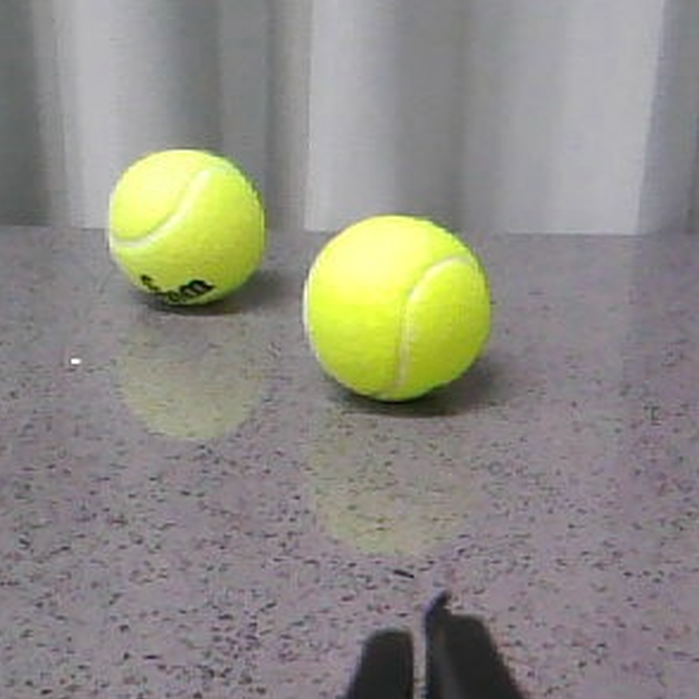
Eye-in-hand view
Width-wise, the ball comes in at 6.6 cm.
